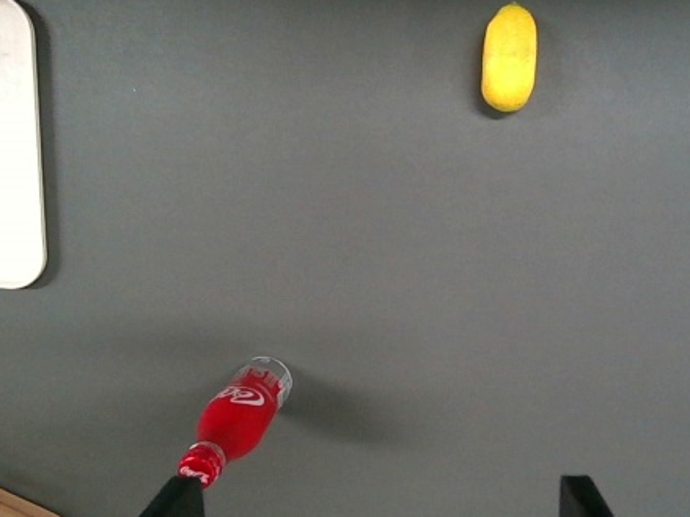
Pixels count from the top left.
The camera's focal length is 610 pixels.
**How wide does the hand have to open to take the yellow lemon-like fruit at [508, 47]? Reply in plain English.**
About 0.043 m, judging by the image.

**Longest visible extent of the yellow lemon-like fruit at [508, 47]? Reply in plain English.**
0.088 m, roughly.

